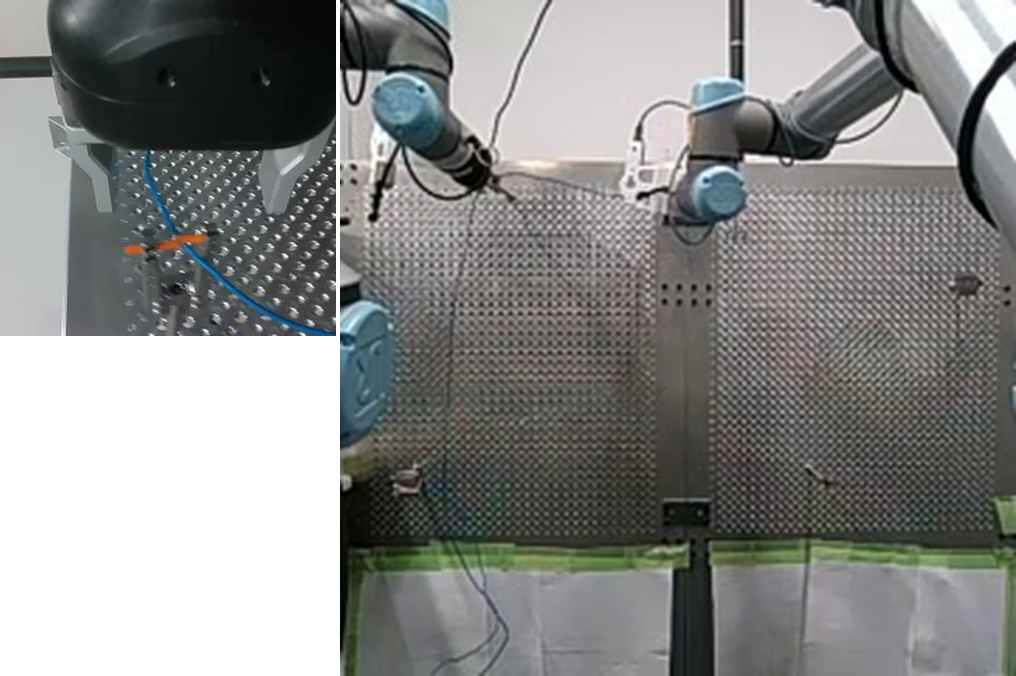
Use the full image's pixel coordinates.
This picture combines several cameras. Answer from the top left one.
**Question:** Of the two, point (x=90, y=280) and point (x=45, y=157), which one is farther back?
**Answer:** Point (x=45, y=157)

**Question:** What's the distance to point (x=332, y=261) from the camera position? A rough figure will do.
**Answer:** 36 centimetres

**Question:** How far does the camera sit from point (x=62, y=185)? A rough figure will do.
**Answer:** 45 centimetres

**Question:** Along the viewing direction, how far away is point (x=41, y=130)? A rough figure will do.
**Answer:** 52 centimetres

**Question:** Say which is nearer to the lens: point (x=205, y=314) or point (x=39, y=175).
**Answer:** Point (x=205, y=314)

**Question:** Calculate the distance from point (x=45, y=157) to point (x=90, y=280). A rough figure will do.
**Answer:** 19 centimetres

**Question:** How much distance lies between point (x=41, y=130) and point (x=39, y=175), point to point? A rough figure will do.
**Answer:** 8 centimetres

**Question:** Point (x=332, y=261) and point (x=62, y=185): distance? A rough figure will do.
**Answer:** 27 centimetres

